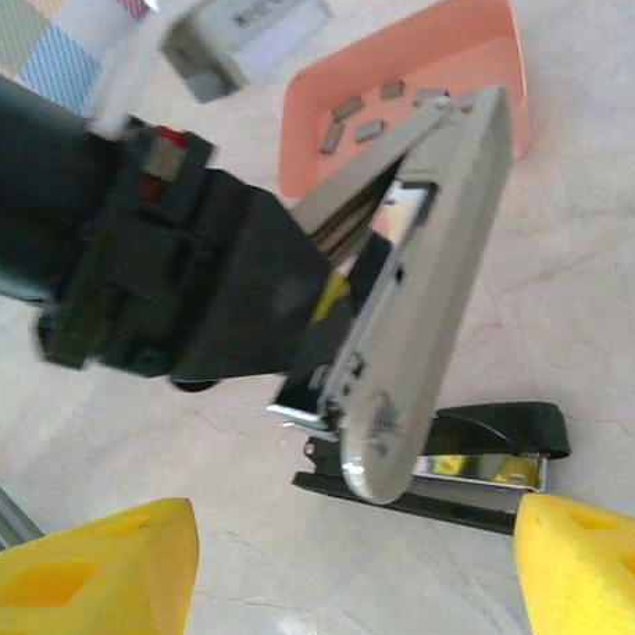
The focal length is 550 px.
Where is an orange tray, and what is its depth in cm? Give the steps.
Position in the image: (496, 47)
Endpoints: (282, 111), (524, 66)
Size in the image = √((524 − 282)² + (111 − 66)²) = 246 px
Actual size ≈ 18.3 cm
Distance from the camera = focal length × actual size / size in the image = 550 × 18.3 / 246 = 40.9 cm
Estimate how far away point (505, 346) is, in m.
0.316
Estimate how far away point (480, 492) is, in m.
0.290
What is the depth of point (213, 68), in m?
0.156
